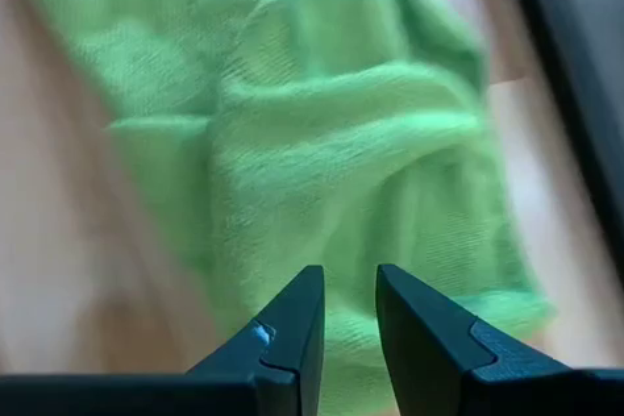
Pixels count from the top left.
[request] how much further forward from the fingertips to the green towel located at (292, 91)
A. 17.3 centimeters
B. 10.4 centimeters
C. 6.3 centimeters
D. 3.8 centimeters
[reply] C.
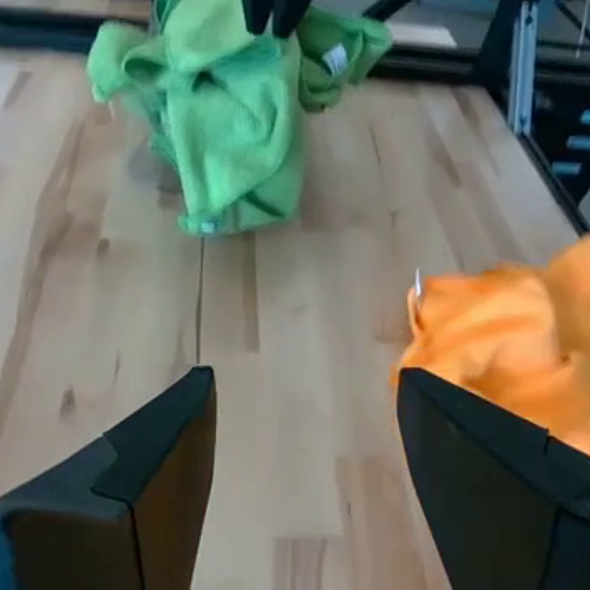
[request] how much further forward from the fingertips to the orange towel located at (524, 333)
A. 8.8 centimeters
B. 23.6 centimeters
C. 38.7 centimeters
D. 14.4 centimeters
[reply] B.
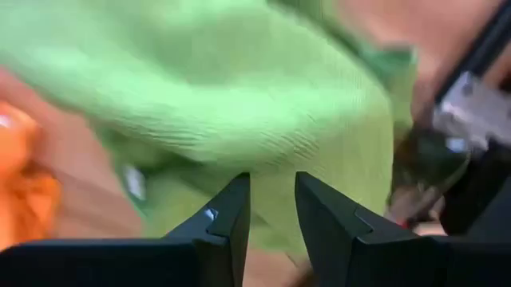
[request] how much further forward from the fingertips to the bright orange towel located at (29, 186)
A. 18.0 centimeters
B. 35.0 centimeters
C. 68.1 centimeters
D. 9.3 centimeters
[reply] A.
